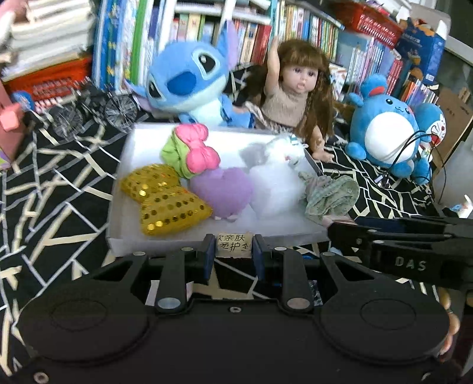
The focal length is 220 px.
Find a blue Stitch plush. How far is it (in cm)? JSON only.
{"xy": [188, 75], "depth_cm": 29.4}
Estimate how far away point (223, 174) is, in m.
0.281
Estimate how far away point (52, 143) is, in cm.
29.9
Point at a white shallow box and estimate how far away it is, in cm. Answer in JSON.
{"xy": [124, 232], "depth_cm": 21.7}
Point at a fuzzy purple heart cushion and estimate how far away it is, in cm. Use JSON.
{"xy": [227, 190], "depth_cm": 26.9}
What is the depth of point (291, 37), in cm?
43.6
